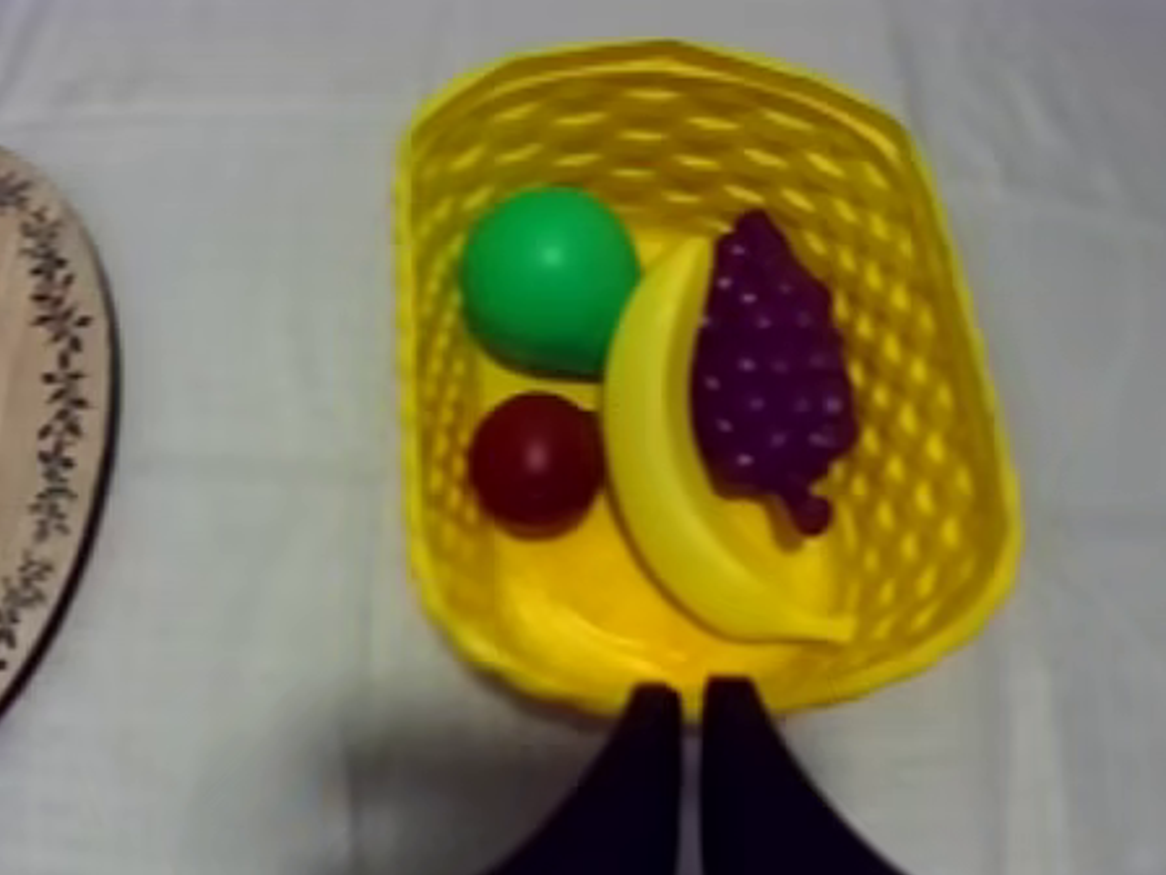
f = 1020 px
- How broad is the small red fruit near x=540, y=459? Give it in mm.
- About 45 millimetres
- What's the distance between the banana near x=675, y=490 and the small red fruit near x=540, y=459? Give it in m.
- About 0.046 metres
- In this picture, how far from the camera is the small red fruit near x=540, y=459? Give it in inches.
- About 12.7 inches
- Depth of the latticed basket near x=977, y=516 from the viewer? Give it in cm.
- About 31.2 centimetres
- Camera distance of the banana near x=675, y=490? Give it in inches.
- About 13.2 inches
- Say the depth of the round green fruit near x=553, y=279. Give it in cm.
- About 33.2 centimetres
